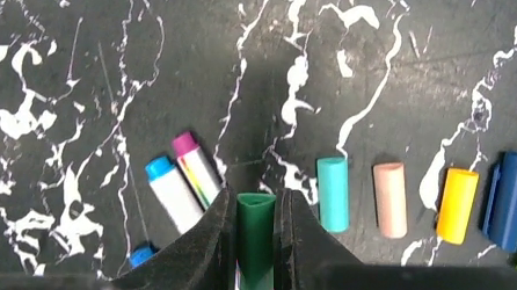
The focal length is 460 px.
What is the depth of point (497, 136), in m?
0.196
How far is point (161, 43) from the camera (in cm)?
18.9
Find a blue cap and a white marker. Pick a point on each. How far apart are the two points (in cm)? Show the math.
Blue cap: pixel (510, 175), depth ≈ 19.1 cm
White marker: pixel (170, 188), depth ≈ 19.0 cm
Difference across the image ≈ 14.3 cm
Depth difference = 19.1 - 19.0 = 0.1 cm
Straight-line distance = √(difference across the image² + depth difference²) = √(14.3² + 0.1²) = 14.3 cm
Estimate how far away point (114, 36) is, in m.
0.189
